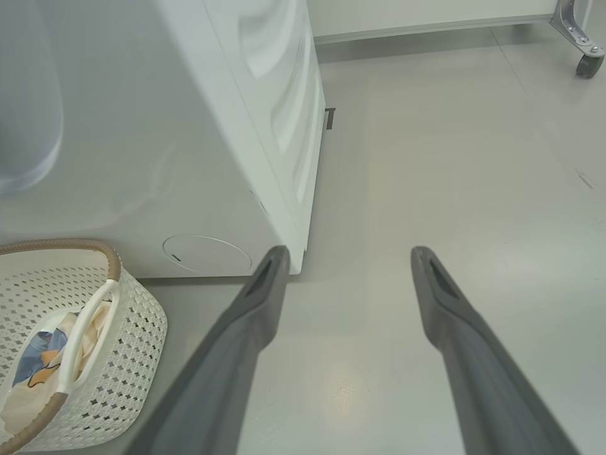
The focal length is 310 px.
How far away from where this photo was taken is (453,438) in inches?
11.64

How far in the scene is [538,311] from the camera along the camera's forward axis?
0.36m

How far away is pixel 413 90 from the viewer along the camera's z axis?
30.01 inches

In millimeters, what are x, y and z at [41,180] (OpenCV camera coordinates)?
(-257, -46, 325)

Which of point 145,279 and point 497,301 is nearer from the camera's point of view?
point 497,301

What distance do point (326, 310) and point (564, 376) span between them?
301 millimetres

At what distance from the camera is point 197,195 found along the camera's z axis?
0.32 metres

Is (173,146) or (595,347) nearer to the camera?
(173,146)

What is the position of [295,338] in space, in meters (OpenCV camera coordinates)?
(-0.013, 0.153, 0.419)

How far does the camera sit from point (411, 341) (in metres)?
0.38

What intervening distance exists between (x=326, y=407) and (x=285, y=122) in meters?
0.37

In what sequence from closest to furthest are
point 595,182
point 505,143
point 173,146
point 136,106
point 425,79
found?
point 136,106
point 173,146
point 595,182
point 505,143
point 425,79

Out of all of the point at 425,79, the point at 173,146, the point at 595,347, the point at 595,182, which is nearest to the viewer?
the point at 173,146

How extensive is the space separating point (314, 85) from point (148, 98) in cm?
45.7

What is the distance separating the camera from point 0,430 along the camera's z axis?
1.322 feet

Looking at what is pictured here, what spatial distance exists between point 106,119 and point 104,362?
0.24 m

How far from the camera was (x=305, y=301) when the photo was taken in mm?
453

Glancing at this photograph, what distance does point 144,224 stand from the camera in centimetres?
37.3

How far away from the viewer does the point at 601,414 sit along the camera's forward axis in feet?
0.90

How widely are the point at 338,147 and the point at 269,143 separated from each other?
0.35 m

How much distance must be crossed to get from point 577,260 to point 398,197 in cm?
28.4

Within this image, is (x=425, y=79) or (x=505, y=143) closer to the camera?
(x=505, y=143)

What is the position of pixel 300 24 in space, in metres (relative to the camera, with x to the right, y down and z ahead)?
(-0.006, -0.338, 0.542)
